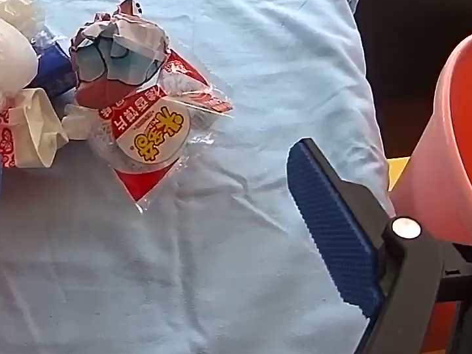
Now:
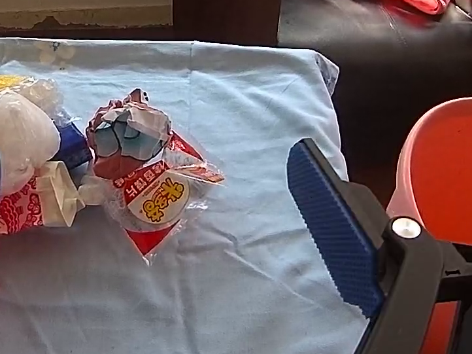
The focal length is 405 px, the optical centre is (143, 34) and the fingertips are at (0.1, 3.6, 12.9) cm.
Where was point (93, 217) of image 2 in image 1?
[79, 153]
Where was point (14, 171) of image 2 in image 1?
out of view
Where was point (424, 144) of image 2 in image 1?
[458, 77]
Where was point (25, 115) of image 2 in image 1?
out of view
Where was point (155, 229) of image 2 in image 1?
[149, 170]
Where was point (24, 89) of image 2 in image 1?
out of view
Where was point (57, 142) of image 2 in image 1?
[35, 65]
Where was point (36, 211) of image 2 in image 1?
[8, 149]
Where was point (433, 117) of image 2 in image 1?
[467, 47]
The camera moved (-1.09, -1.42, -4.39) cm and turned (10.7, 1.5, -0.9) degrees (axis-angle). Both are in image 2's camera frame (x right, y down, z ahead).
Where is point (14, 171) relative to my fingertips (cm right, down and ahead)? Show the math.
In image 1: out of view, so can't triangulate
Depth by eye ≈ 21.6 cm
Right of the camera ≈ -7.5 cm
Down from the camera ≈ 7.9 cm
Offset = (right, down, depth) - fingertips = (-7.5, 7.9, 21.6) - (0.1, 3.6, 12.9) = (-7.6, 4.3, 8.7) cm
Would the fingertips close on that exact spot? no
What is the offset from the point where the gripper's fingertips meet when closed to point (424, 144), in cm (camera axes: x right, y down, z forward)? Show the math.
In image 1: (458, 77)
Lens distortion: too large to triangulate
Depth by eye ≈ 25.5 cm
Right of the camera ≈ 22.3 cm
Down from the camera ≈ 8.8 cm
Offset = (right, down, depth) - fingertips = (22.3, 8.8, 25.5) - (0.1, 3.6, 12.9) = (22.2, 5.2, 12.6) cm
Would the fingertips close on that exact spot? no
